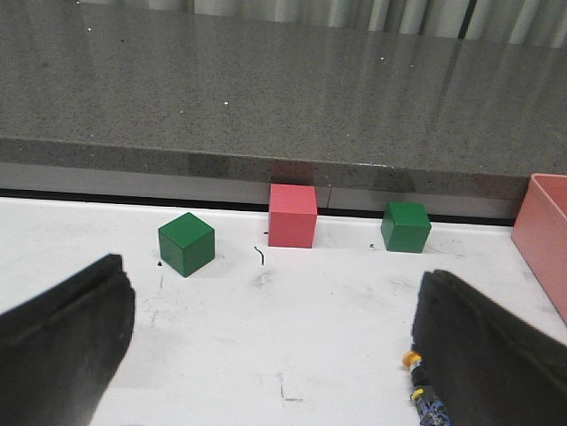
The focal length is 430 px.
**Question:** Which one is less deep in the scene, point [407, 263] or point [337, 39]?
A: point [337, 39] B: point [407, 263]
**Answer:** B: point [407, 263]

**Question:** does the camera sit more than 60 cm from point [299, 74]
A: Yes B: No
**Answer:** A: Yes

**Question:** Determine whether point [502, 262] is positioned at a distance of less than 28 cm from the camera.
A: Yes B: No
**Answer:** B: No

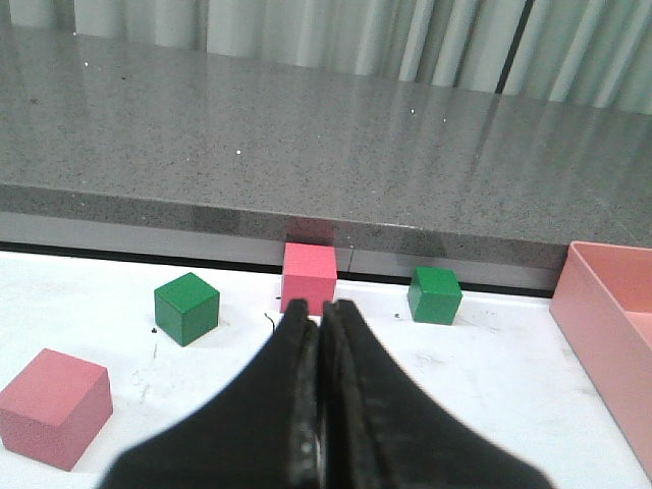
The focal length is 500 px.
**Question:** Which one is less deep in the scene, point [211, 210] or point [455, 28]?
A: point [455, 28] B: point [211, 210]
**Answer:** B: point [211, 210]

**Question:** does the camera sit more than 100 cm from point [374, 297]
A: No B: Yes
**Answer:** A: No

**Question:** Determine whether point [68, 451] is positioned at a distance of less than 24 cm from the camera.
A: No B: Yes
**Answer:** A: No

